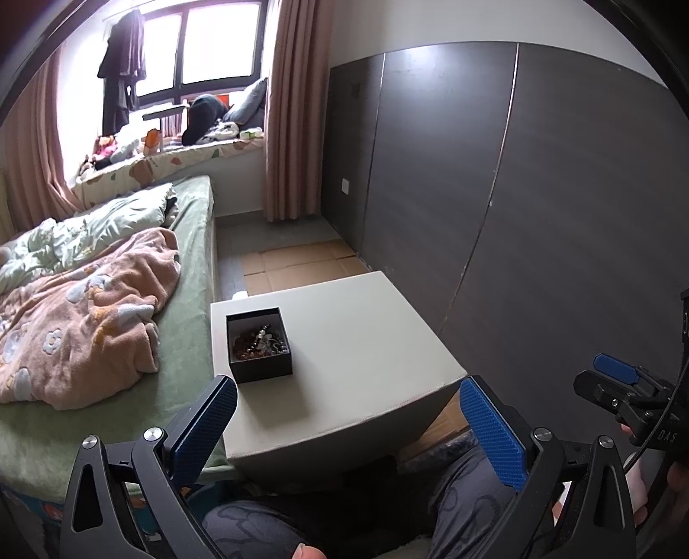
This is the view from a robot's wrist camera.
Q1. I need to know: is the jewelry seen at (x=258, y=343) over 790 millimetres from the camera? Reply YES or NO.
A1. NO

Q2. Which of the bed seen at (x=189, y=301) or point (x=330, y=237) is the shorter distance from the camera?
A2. bed seen at (x=189, y=301)

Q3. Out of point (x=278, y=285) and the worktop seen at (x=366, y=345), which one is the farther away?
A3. point (x=278, y=285)

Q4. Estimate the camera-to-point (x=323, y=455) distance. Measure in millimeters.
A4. 397

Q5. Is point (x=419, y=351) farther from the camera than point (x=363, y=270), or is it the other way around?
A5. point (x=363, y=270)

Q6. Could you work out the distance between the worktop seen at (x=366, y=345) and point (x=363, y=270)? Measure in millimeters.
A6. 1007

